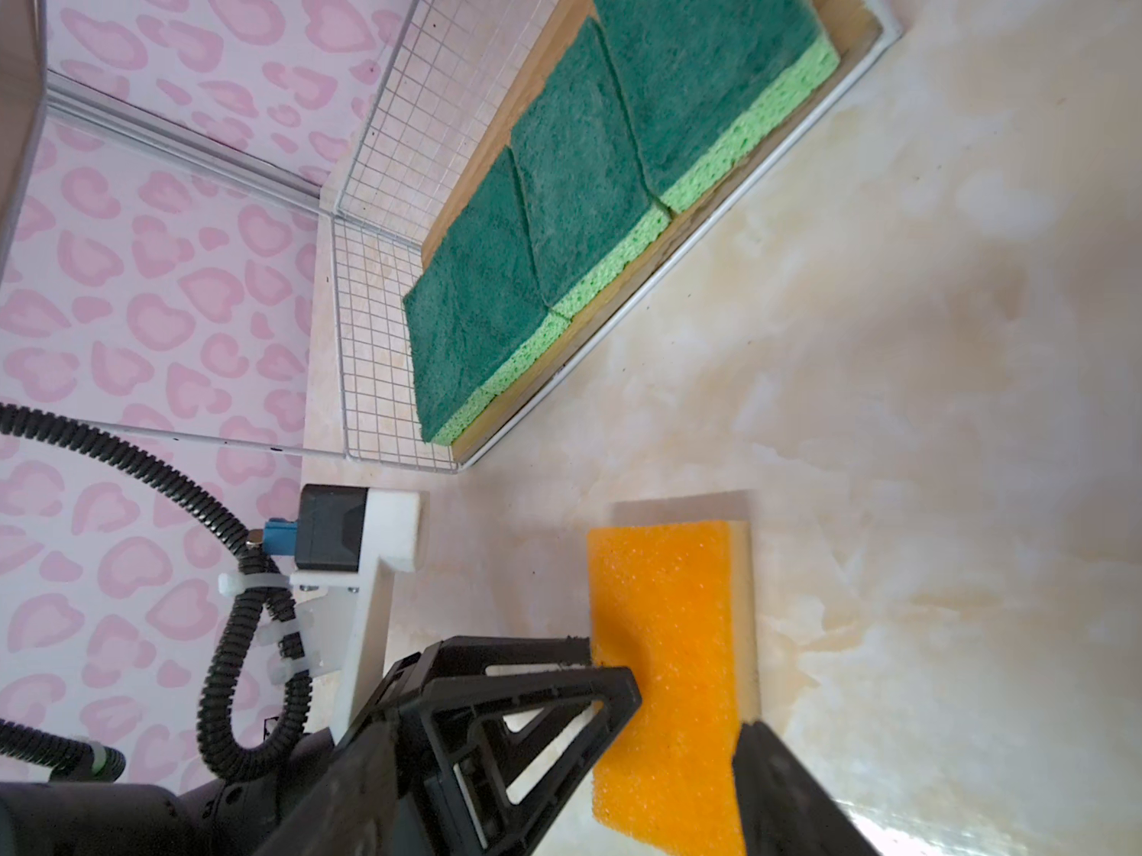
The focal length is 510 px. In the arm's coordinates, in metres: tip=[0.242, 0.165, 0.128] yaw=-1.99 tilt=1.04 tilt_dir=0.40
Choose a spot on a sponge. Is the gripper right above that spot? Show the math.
Sponge: pixel (670, 574)
Going straight down, the gripper lands at: (838, 662)
Gap right in the image: about -0.052 m
Gap up in the image: about 0.026 m
Image right, in the arm's axes = (cos(yaw), sin(yaw)) = (cos(-1.99), sin(-1.99)) = (-0.407, -0.913)
Image up, in the arm's axes = (-sin(yaw), cos(yaw)) = (0.913, -0.407)
Move = gap right * image right + gap up * image up = -0.052 * (-0.407, -0.913) + 0.026 * (0.913, -0.407) = (0.045, 0.037) m
Goal = tip + move = (0.242, 0.165) + (0.045, 0.037) = (0.287, 0.202) m
Distance to move = sqrt(0.045^2 + 0.037^2) = 0.058 m
Lined up (within 0.02 m)? 0.058 >= 0.02, so no
